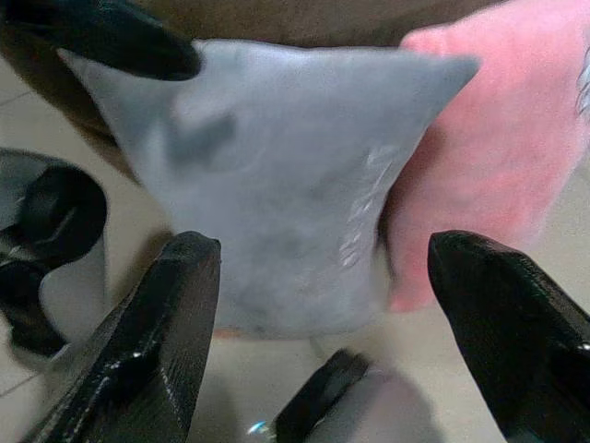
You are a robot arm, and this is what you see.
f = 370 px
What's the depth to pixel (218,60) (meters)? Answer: 0.231m
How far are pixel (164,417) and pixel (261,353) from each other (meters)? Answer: 0.511m
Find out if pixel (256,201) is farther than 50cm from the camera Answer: no
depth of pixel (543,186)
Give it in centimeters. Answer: 37.9cm
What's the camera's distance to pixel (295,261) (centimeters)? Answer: 34.3cm
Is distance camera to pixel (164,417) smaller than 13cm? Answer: yes
